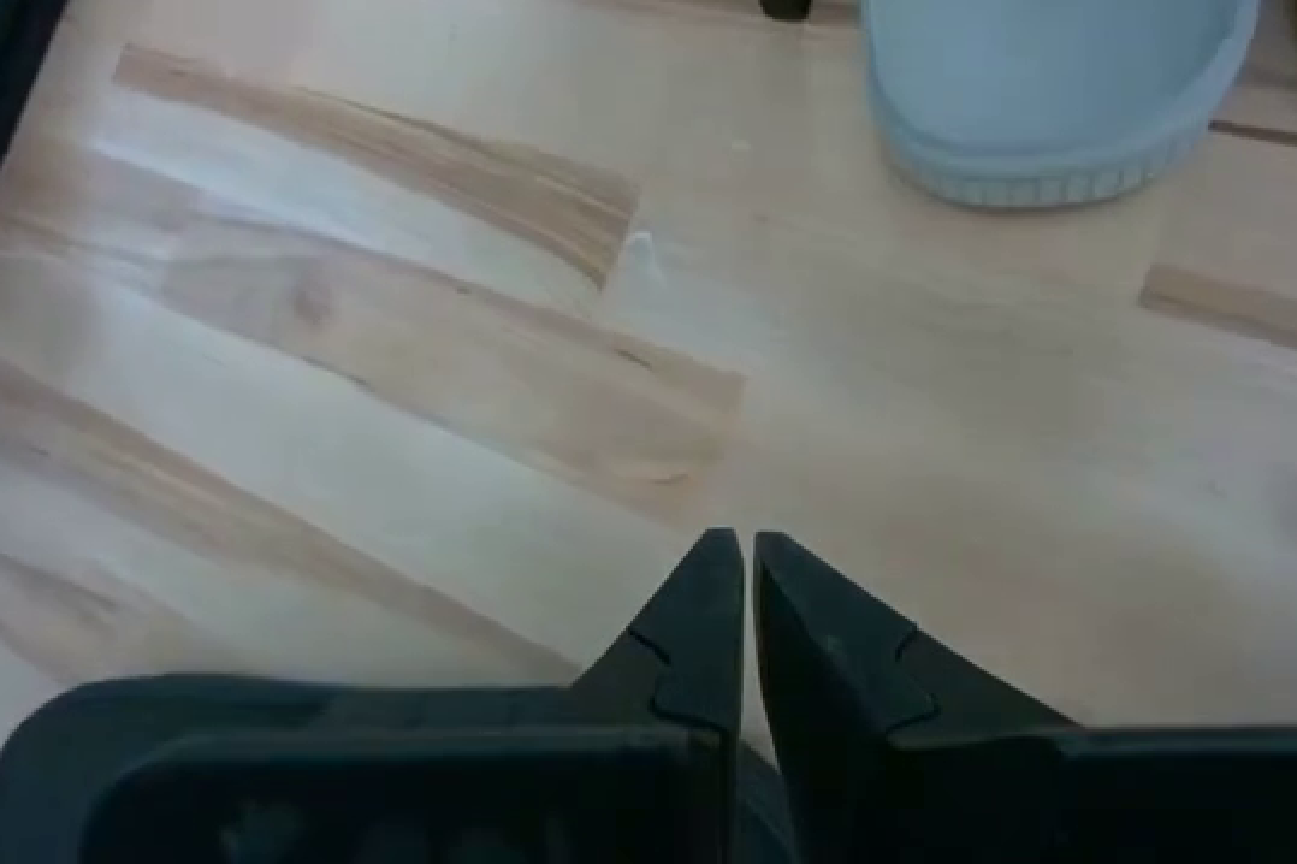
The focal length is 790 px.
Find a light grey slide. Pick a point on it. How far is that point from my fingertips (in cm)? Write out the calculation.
Where the fingertips would meet: at (769, 568), depth ≈ 10.9 cm
Light grey slide: at (1043, 97), depth ≈ 18.5 cm
Ahead = object depth − fingertip depth = 18.5 − 10.9 = 7.6 cm
Right of the fingertips ≈ 7.2 cm
Down from the fingertips ≈ -9.9 cm
Straight-line distance = √(ahead² + right² + down²) = √(7.6² + 7.2² + (-9.9)²) = 14.4 cm
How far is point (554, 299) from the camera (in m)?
0.227
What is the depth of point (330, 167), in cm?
26.2
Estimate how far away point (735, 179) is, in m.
0.215
